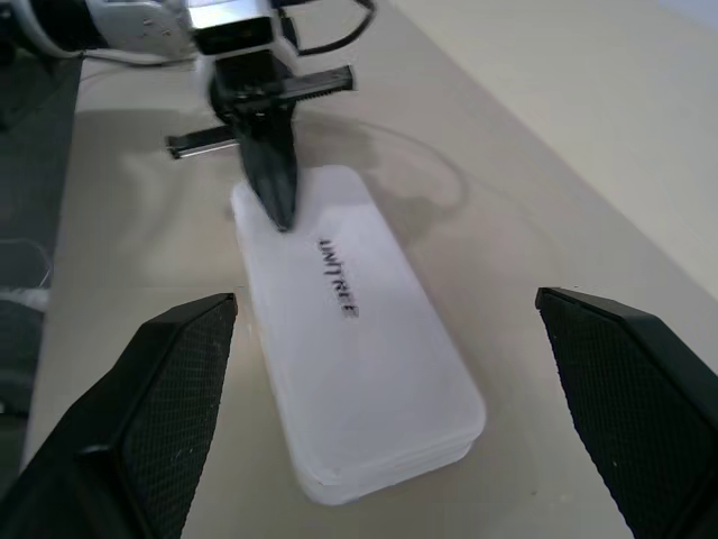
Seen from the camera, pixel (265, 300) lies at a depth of 25 centimeters.
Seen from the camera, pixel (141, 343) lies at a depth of 7 centimeters.
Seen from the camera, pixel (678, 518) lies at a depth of 6 centimeters.
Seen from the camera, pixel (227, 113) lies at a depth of 27 centimeters.
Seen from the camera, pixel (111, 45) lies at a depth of 31 centimeters.
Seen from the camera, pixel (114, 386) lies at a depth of 6 centimeters.
